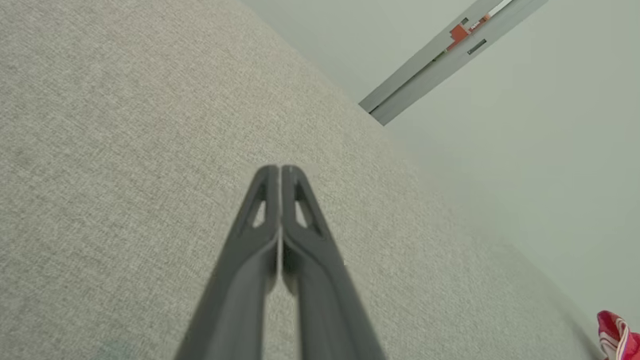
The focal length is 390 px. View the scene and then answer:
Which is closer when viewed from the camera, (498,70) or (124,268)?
(124,268)

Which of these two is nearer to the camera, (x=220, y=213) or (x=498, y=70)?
(x=220, y=213)

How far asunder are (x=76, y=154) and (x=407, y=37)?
2.170ft

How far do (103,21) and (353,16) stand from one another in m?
0.548

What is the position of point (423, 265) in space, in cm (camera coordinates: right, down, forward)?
(8.3, 7.0, 33.5)

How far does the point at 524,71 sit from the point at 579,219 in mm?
398

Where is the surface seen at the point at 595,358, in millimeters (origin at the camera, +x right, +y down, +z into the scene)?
(355, 232, 551)

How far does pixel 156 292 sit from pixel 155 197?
4.9 centimetres

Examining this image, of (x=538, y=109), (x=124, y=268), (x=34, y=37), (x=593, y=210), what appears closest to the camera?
(x=124, y=268)

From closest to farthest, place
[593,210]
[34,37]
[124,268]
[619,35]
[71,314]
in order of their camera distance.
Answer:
[71,314] < [124,268] < [34,37] < [619,35] < [593,210]

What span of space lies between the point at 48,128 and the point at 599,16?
0.818 metres

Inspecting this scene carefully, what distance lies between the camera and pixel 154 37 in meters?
0.256

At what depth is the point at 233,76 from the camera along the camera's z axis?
0.973 feet

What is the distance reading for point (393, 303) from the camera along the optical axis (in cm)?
28.1

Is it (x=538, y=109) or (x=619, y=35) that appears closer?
(x=619, y=35)

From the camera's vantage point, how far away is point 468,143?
0.843 m

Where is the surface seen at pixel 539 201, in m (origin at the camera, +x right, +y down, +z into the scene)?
(0.478, 0.046, 0.915)

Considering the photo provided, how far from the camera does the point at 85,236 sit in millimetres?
158

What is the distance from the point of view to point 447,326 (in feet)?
1.025

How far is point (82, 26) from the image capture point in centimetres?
21.7

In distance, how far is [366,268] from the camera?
28.0cm

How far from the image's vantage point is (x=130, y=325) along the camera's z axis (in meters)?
0.156

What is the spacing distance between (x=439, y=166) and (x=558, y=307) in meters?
0.387
